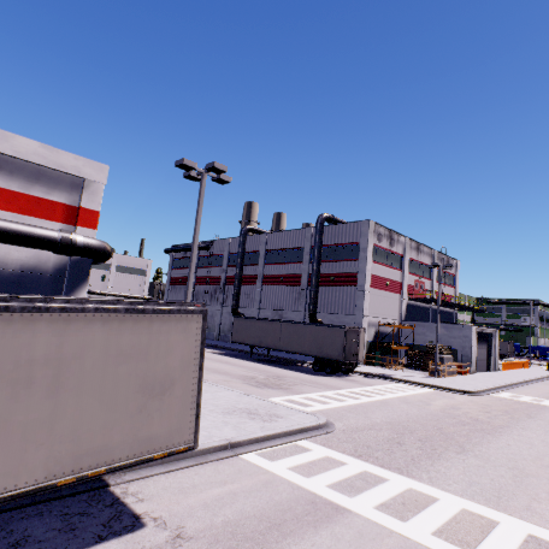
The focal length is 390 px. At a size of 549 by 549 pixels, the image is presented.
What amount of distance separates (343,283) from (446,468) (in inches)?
1180

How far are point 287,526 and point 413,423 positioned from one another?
1107cm

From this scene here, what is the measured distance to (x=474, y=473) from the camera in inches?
443

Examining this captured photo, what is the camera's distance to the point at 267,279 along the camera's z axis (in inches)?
1968

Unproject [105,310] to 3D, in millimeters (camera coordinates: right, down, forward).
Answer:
(-2766, 591, 6667)

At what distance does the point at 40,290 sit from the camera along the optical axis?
62.3 feet

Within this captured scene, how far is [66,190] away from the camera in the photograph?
19.8 metres

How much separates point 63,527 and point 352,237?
36.8m

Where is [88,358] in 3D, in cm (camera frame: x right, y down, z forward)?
(-295, 135, 650)

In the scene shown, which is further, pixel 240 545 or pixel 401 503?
pixel 401 503

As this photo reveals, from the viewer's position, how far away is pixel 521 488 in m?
10.4

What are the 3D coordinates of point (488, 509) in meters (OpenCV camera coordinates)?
(5.18, 5.68, 8.95)

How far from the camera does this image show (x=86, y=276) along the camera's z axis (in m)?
20.1

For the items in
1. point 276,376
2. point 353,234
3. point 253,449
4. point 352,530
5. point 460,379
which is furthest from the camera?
point 353,234

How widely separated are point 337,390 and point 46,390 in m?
20.1

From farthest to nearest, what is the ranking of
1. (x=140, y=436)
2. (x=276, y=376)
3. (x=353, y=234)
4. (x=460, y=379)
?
(x=353, y=234) > (x=460, y=379) > (x=276, y=376) > (x=140, y=436)

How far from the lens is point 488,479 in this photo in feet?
35.6

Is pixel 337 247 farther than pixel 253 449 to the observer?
Yes

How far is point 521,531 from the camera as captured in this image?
8.02 m

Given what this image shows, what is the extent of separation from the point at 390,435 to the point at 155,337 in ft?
37.2

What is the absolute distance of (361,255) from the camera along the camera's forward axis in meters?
39.5

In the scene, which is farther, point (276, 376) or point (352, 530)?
point (276, 376)

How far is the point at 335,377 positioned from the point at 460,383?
10.2 meters
